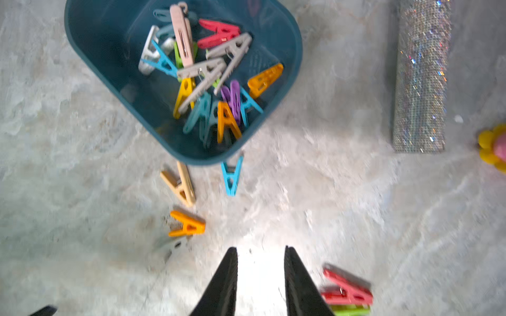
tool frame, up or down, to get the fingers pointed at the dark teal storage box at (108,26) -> up
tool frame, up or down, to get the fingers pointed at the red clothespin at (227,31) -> up
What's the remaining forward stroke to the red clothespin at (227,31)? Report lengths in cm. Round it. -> 20cm
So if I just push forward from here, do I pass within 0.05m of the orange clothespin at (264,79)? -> nope
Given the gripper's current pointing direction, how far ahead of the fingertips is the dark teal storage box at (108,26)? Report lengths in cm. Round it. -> 21cm
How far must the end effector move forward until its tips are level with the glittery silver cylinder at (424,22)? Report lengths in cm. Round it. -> 14cm
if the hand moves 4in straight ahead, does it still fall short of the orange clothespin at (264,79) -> yep
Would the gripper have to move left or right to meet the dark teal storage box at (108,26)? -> left
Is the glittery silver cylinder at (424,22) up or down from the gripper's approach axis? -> up
